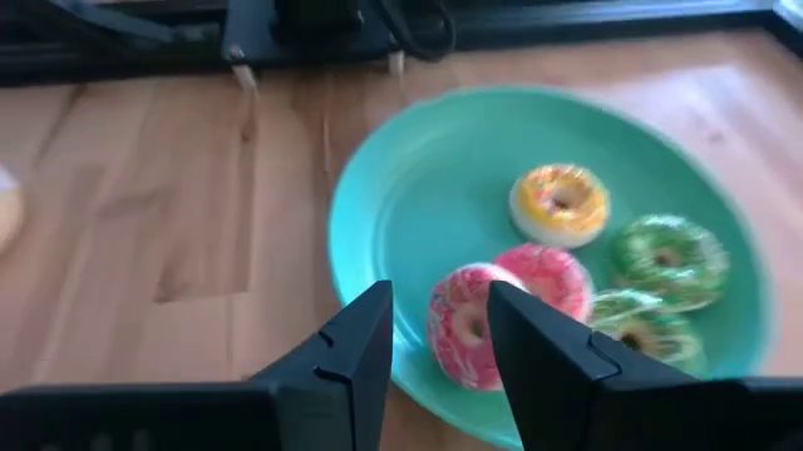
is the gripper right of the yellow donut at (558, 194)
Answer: no
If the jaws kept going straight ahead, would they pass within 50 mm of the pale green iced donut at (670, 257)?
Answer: no
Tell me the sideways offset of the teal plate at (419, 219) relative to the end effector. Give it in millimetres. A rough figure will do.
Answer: left 5 mm
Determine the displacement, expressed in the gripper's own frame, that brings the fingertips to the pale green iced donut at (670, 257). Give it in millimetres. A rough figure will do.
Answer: right 112 mm, then down 25 mm, then forward 80 mm
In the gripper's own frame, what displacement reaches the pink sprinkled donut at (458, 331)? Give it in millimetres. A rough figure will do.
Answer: right 9 mm, then down 39 mm, then forward 41 mm
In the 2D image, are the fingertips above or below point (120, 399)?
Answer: above
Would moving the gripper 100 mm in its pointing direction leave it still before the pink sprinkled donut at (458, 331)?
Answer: no
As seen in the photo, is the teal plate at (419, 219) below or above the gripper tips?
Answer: above
